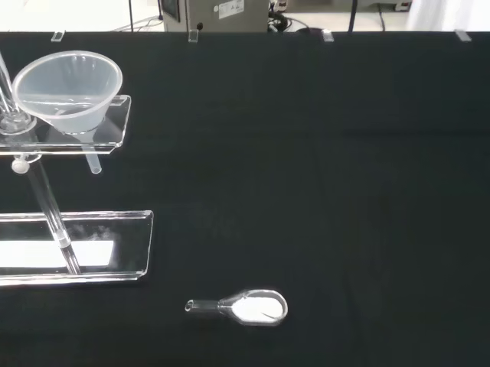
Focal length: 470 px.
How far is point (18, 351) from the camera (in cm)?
46.2
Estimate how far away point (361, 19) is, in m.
2.373
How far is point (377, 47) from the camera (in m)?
0.920
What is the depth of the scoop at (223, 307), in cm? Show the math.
Real size ≈ 10.9 cm
Edges: (184, 307), (287, 307)
Size in the image = 287 - 184 = 103 px
Distance from the camera = focal length · real size / size in the image = 470 · 10.9 / 103 = 49.7 cm
